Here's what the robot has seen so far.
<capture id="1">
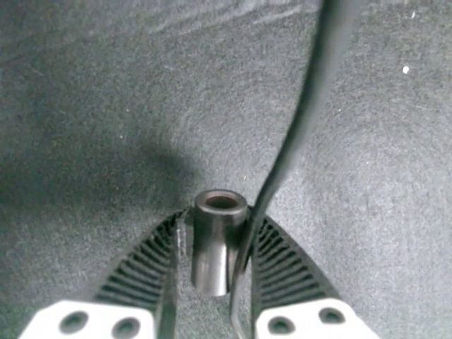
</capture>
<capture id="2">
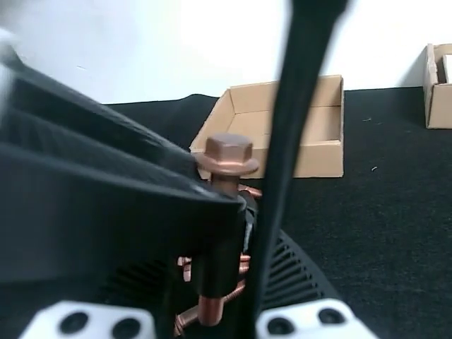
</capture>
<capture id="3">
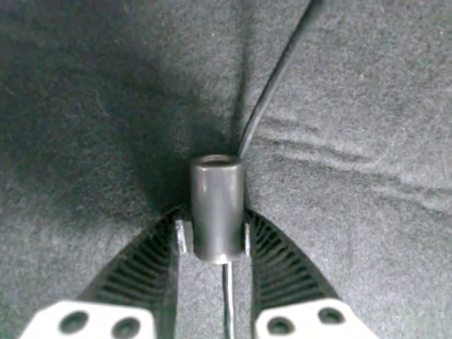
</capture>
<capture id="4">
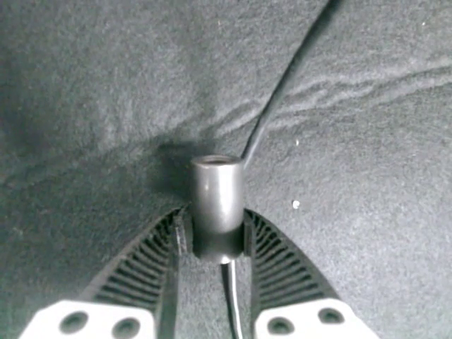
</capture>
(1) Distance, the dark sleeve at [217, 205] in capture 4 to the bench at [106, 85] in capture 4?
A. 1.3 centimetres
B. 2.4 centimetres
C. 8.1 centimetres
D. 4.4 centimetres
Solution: C
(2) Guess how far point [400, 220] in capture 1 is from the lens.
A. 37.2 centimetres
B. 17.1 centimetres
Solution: B
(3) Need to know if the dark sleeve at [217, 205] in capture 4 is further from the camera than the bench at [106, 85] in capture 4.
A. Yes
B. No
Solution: B
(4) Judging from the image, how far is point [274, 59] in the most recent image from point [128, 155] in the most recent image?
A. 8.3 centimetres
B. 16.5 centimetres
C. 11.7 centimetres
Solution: A
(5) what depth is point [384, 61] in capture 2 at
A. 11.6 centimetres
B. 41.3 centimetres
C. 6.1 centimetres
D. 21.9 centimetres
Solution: B
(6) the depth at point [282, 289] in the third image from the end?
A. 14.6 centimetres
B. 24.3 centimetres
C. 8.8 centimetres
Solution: C
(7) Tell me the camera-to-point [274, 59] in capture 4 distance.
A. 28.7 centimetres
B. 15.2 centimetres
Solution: B
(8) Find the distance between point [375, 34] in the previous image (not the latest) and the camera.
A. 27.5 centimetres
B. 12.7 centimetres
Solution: B
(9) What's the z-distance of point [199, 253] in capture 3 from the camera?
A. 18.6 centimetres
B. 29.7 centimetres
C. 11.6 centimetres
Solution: C
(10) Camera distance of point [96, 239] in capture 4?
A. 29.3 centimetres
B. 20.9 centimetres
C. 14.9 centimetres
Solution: C
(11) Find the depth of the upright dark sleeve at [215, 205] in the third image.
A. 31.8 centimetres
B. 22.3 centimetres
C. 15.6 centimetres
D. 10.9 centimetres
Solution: D
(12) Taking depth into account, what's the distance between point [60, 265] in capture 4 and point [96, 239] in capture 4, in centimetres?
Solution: 2.0 centimetres
